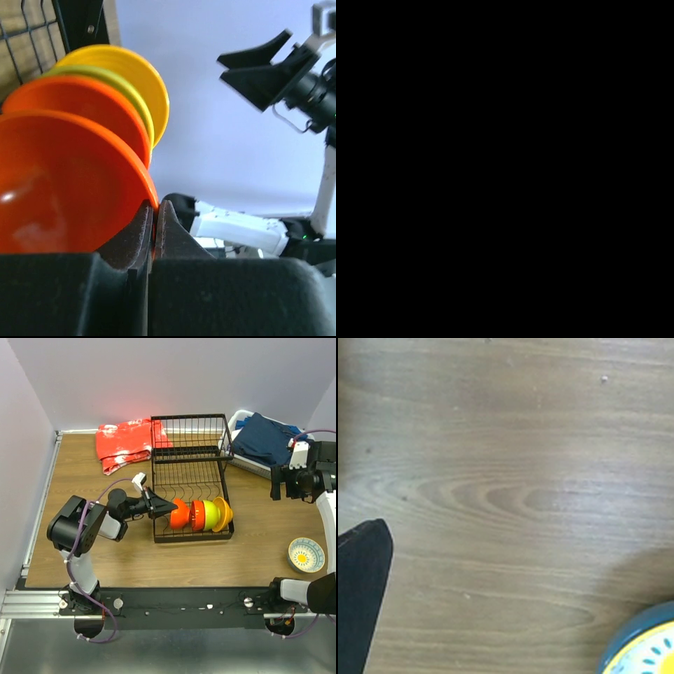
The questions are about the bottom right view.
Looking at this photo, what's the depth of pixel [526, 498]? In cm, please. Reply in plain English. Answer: Along the camera's viewing axis, pixel [526, 498] is 35.9 cm out.
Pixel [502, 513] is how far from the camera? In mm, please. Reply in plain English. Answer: Looking through the camera, pixel [502, 513] is about 363 mm away.
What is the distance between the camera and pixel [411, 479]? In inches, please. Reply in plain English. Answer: The camera sees pixel [411, 479] at a depth of 14.2 in.
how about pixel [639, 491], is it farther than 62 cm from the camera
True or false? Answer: False.
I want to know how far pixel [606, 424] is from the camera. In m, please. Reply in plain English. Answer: The range from the camera to pixel [606, 424] is 0.341 m.
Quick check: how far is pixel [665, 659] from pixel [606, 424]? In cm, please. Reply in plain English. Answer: Measured in 3D, the distance from pixel [665, 659] to pixel [606, 424] is 15.5 cm.
